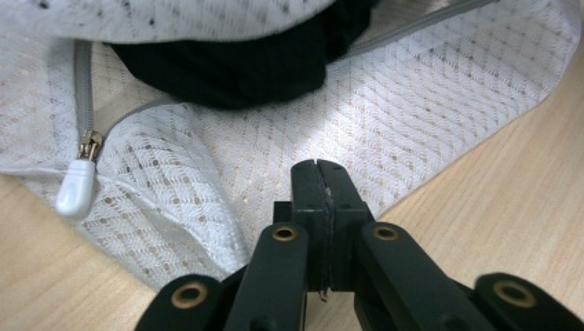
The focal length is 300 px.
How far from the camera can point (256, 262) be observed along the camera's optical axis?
0.205 feet

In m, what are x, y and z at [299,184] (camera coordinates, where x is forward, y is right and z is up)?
(0.092, 0.002, -0.006)

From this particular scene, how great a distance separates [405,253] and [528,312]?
0.072 ft

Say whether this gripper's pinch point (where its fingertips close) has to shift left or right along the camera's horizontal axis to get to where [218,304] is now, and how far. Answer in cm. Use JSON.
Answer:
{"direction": "left", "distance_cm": 2.3}

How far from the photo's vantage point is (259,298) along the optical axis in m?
0.053

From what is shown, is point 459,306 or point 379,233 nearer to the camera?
point 459,306

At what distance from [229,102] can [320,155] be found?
0.047m

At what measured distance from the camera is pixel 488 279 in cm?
5.9

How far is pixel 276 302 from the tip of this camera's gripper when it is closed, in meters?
0.064

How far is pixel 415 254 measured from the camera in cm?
6.3

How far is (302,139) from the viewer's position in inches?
5.27

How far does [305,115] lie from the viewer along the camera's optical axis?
141mm

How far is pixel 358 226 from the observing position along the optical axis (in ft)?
0.256

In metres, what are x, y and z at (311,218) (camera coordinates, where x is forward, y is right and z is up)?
(0.079, 0.005, -0.014)

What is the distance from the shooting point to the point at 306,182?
9.3cm

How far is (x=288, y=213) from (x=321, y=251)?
1.8 centimetres

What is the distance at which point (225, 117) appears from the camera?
0.138 metres

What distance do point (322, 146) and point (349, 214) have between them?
0.059 m

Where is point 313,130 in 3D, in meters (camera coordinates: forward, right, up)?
(0.137, 0.010, 0.016)

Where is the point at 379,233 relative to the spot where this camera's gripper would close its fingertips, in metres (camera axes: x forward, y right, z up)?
(-0.043, 0.011, -0.009)

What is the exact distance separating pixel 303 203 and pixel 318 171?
0.89 inches

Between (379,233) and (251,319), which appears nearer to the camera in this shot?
(251,319)

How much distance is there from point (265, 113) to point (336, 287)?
0.086 meters
